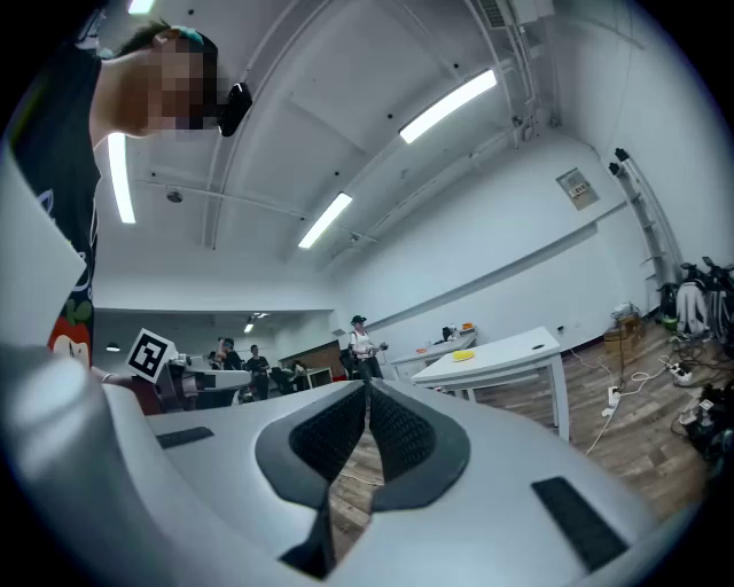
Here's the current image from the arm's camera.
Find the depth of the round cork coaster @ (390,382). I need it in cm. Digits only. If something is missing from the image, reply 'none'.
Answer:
none
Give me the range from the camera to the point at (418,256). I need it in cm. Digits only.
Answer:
296
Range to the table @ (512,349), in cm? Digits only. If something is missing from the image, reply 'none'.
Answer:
79
